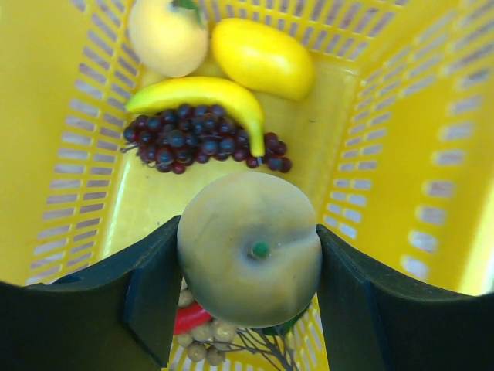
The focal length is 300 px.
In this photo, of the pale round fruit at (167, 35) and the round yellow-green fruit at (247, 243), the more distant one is the pale round fruit.
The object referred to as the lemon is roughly 11.3 cm long.
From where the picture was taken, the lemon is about 30.3 cm away.
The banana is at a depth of 32.9 cm.
